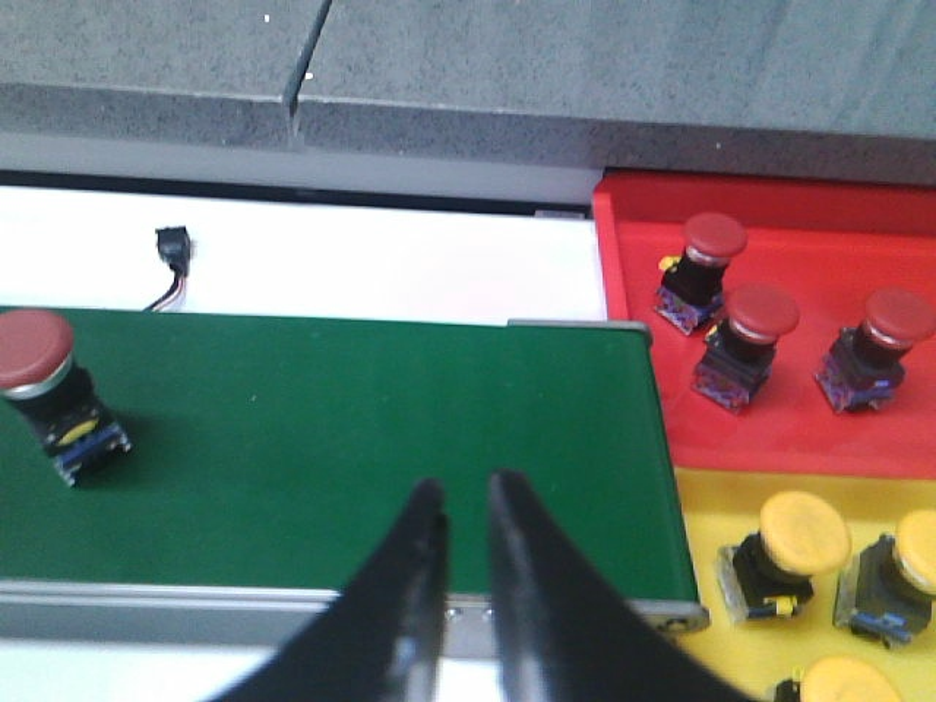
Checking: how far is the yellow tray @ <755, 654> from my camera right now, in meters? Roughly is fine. 0.34 meters
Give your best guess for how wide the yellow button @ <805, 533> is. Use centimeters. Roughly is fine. 4 centimeters
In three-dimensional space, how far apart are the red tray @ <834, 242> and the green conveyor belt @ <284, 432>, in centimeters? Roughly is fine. 43 centimeters
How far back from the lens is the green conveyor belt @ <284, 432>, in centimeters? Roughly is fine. 34 centimeters
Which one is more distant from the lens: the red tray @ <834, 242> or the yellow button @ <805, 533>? the red tray
